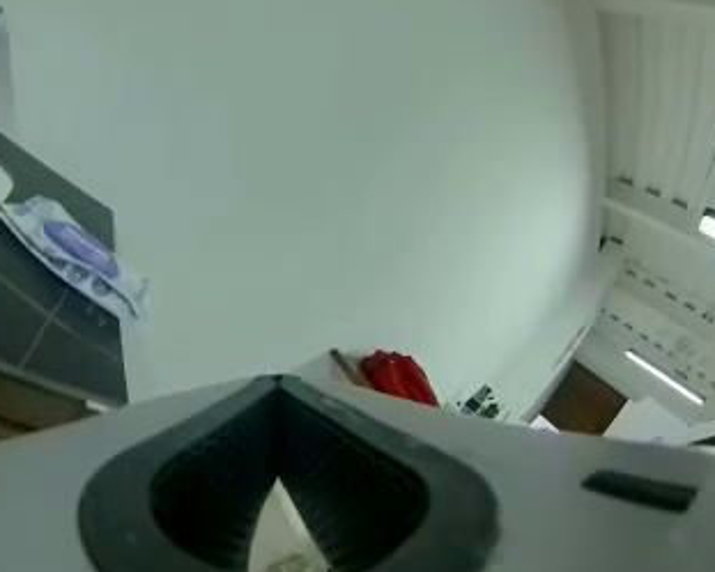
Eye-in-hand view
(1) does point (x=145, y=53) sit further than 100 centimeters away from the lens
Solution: no
